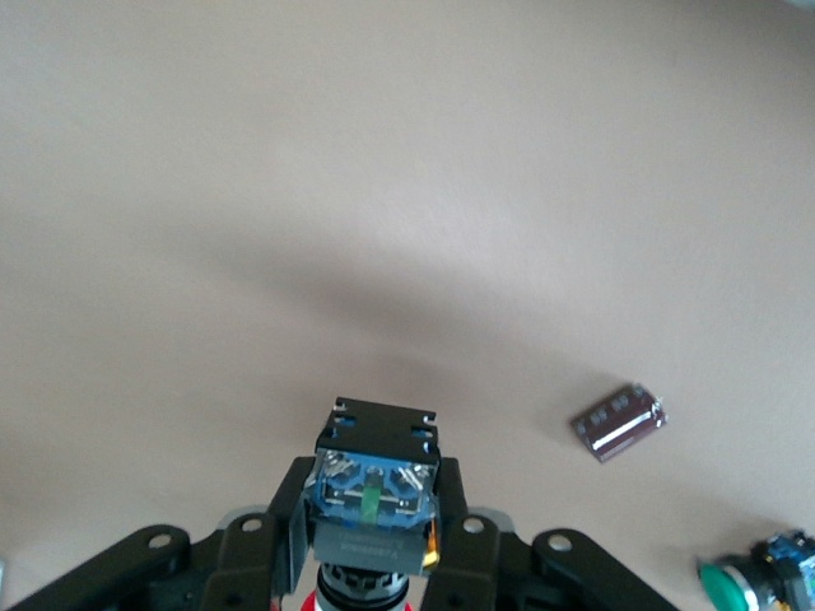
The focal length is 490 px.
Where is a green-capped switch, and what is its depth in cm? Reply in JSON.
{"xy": [753, 583], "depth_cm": 32.6}
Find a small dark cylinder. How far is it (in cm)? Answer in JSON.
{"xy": [619, 423], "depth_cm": 31.5}
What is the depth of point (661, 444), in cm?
33.7
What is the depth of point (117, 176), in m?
0.32
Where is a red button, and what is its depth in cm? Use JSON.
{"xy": [375, 490], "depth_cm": 13.1}
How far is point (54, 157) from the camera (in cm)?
31.9
